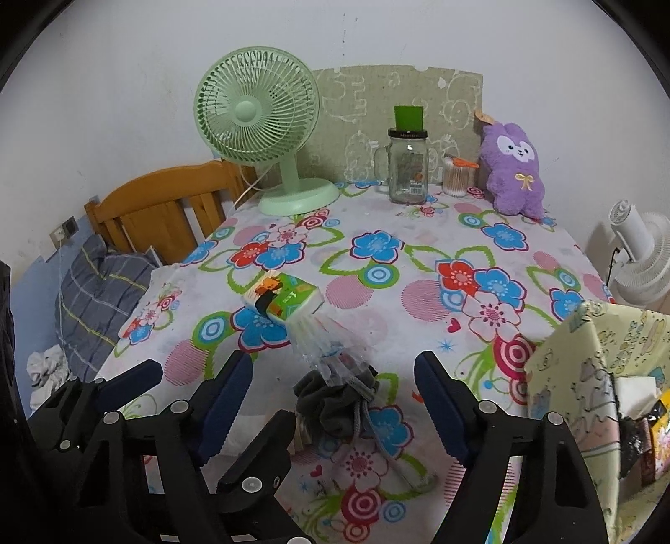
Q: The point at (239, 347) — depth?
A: 24.5 cm.
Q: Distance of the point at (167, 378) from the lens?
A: About 21.9 cm from the camera.
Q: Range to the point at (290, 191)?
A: 50.1 cm, roughly.
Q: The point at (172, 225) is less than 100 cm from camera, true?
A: yes
